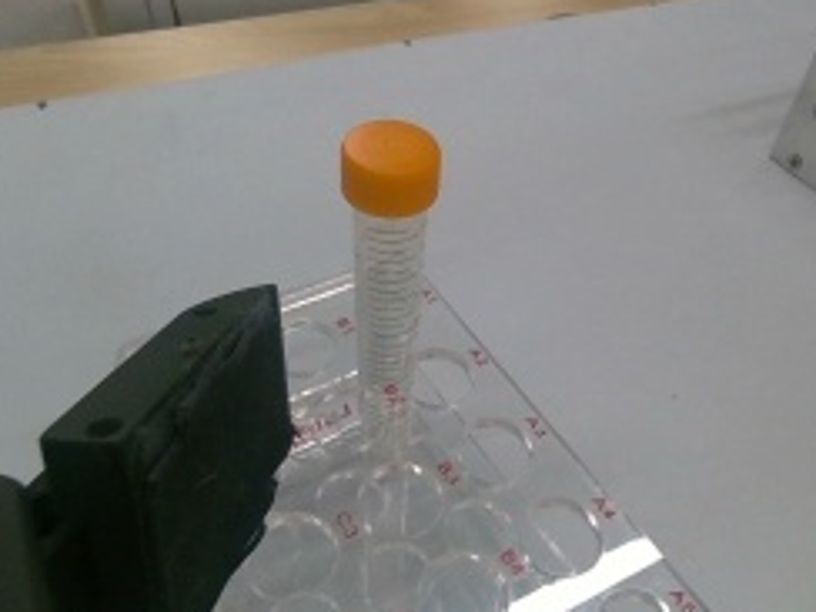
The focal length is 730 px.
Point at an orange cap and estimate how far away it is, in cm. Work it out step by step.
Location: (386, 148)
Endpoints: (342, 168), (439, 168)
Size in pixels = 439 - 342 = 97 px
Physical size ≈ 2.0 cm
Depth = focal length * physical size / size in pixels = 730 * 2.0 / 97 = 15.1 cm
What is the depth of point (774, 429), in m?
0.266
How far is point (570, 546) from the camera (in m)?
0.150
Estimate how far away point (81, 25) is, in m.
1.740
